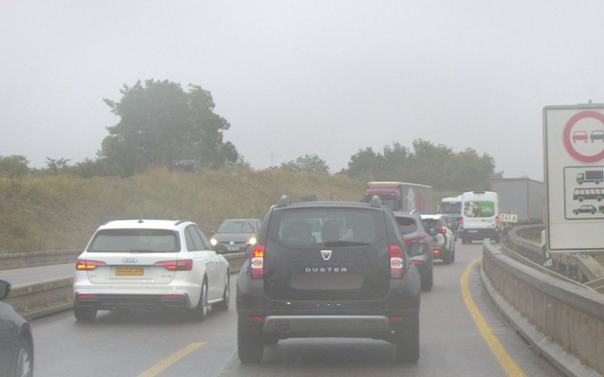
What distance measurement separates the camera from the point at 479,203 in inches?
996

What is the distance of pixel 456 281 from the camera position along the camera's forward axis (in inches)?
996

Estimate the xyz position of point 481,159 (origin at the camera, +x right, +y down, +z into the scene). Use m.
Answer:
(2.47, -0.40, 25.36)

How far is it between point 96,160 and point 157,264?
5.17 feet

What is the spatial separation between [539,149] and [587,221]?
1.18 m

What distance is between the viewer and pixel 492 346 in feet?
82.6

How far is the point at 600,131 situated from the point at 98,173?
680 cm

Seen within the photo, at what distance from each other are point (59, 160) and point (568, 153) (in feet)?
22.5

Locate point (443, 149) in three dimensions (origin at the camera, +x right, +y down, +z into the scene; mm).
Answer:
(1946, -533, 25370)

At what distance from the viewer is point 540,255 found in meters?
25.2

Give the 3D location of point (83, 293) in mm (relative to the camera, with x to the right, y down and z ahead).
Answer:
(-2884, 1385, 24528)

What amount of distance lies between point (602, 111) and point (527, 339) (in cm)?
326

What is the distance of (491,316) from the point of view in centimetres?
2530

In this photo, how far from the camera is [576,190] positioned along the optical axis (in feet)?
82.4

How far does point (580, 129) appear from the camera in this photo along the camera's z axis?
2516cm

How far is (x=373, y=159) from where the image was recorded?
25.5m

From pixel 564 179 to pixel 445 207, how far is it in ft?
5.50

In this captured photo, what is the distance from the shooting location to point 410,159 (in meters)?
25.4
